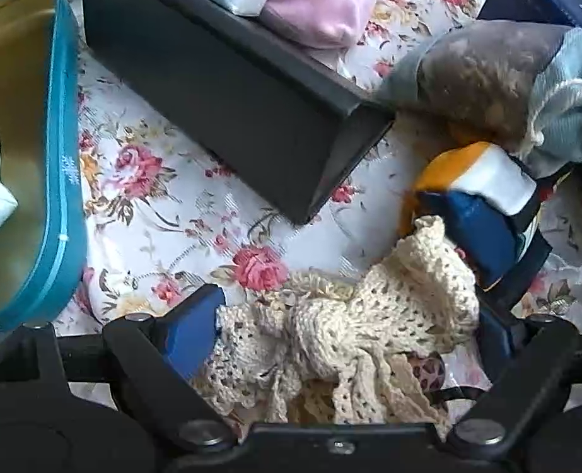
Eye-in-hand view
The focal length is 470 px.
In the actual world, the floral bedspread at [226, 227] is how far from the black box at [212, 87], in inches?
about 2.4in
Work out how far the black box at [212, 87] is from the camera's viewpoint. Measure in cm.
about 18.8cm
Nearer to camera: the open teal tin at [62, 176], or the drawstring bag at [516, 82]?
the drawstring bag
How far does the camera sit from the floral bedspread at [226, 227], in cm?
about 20.9cm
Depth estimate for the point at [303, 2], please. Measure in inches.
about 8.3in
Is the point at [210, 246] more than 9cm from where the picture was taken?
yes
